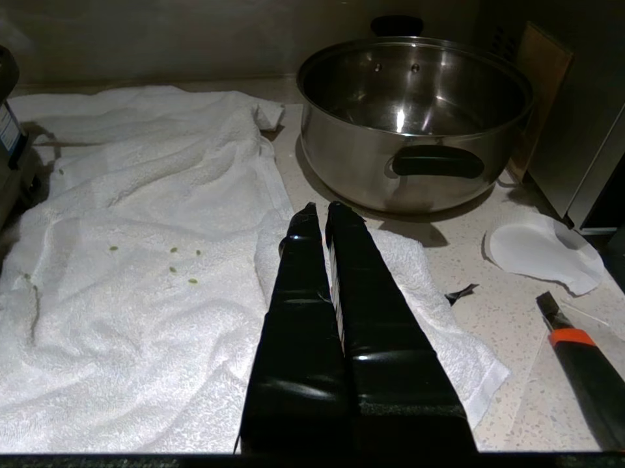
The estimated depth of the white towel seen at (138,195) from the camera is 45.4 cm.
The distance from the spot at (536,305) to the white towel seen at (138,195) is 40.2 cm.
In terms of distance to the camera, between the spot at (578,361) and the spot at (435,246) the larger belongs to the spot at (435,246).
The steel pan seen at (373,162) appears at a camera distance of 39.4 cm.
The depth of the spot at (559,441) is 28.9 cm.
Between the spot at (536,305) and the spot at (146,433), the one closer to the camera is the spot at (146,433).
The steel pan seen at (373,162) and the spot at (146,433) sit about 28.8 cm from each other.
